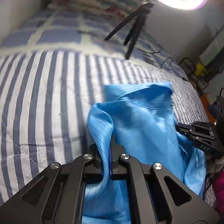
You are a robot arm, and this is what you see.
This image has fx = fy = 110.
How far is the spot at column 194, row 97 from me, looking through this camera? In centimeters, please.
40.6 cm
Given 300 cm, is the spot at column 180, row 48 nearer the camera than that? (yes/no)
Yes
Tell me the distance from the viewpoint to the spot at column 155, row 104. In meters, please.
0.169 m
